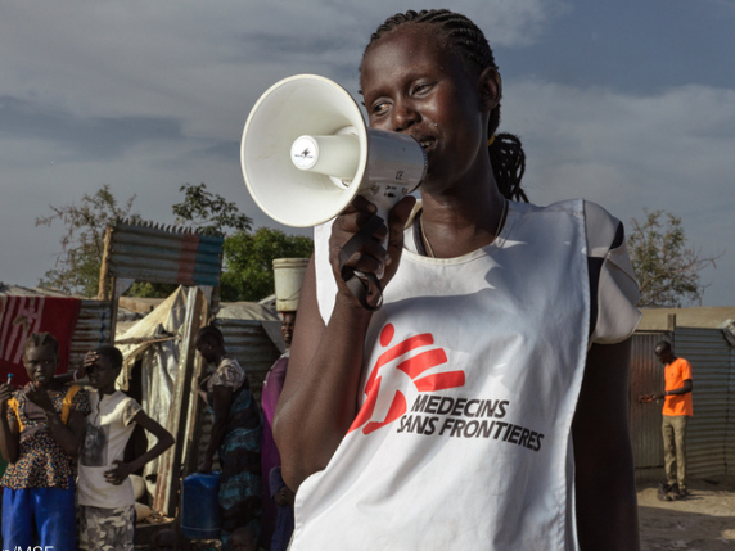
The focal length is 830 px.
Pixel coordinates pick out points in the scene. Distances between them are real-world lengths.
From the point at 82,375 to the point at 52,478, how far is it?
0.96m

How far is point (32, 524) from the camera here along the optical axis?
5.08 metres

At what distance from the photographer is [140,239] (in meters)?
7.47

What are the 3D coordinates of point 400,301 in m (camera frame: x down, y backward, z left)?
(0.04, -1.23, -0.05)

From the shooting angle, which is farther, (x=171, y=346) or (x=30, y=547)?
(x=171, y=346)

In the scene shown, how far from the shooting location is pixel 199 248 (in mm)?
8029

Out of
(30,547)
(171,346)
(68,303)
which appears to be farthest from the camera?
(171,346)

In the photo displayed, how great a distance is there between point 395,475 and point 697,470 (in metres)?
12.6

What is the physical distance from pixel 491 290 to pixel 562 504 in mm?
321

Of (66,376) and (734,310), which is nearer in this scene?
(66,376)

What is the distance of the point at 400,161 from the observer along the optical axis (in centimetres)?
112

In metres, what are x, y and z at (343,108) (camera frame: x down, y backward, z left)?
(-0.23, -1.16, 0.03)

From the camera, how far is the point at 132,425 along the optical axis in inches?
223

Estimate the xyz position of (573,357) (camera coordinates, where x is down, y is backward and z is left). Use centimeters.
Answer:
(12, -123, -31)

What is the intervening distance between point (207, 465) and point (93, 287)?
12.9 m

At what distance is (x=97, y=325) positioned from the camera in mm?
7515

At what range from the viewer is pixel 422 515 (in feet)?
3.66

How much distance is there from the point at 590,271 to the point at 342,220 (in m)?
0.44

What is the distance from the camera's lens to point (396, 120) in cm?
123

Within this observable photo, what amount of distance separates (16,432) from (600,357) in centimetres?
464

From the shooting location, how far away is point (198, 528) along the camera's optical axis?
617cm

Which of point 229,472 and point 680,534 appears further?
point 680,534

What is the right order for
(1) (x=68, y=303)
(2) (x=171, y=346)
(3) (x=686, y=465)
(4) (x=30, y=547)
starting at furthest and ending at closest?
(3) (x=686, y=465) → (2) (x=171, y=346) → (1) (x=68, y=303) → (4) (x=30, y=547)
